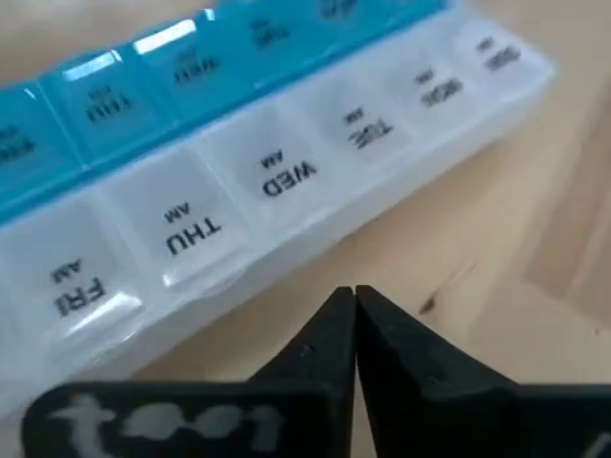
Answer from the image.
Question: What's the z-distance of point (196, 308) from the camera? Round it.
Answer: ~0.09 m

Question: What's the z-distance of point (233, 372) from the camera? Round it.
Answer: ~0.11 m

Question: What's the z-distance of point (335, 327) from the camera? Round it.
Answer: ~0.08 m

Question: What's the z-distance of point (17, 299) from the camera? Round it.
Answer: ~0.09 m

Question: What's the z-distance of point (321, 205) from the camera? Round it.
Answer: ~0.10 m

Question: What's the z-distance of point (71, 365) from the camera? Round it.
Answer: ~0.09 m

